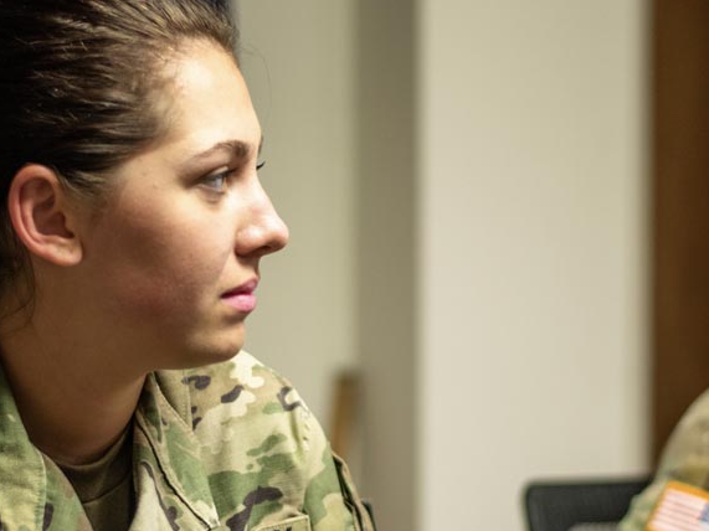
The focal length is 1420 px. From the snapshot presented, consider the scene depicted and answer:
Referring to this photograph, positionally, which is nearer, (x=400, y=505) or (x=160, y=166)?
(x=160, y=166)

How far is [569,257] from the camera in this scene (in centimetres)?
262

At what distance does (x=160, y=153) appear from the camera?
116 centimetres

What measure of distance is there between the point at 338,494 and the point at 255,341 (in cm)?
139

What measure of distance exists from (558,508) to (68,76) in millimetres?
875

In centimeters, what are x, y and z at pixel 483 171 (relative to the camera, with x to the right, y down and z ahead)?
(23, -17, 256)

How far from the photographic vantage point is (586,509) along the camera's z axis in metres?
1.75

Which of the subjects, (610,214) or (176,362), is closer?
(176,362)

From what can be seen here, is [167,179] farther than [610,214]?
No

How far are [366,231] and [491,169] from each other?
318mm

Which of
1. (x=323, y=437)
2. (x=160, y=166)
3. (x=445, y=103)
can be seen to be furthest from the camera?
(x=445, y=103)

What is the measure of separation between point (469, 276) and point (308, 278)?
376 millimetres

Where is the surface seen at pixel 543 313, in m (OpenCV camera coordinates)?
(0.35, 0.09, 2.60)

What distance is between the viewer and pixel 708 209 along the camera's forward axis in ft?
8.13

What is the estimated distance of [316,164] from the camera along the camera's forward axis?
2.79 meters

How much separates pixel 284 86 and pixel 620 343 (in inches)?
31.9

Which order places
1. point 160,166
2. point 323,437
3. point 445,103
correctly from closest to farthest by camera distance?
point 160,166
point 323,437
point 445,103

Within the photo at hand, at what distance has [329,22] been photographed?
2.79m

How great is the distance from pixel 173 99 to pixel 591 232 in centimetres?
158

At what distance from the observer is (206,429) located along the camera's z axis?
1.34 m

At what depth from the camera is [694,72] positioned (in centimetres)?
251

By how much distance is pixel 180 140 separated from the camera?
1161 mm

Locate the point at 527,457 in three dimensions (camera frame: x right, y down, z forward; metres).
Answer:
(0.32, 0.35, 2.59)
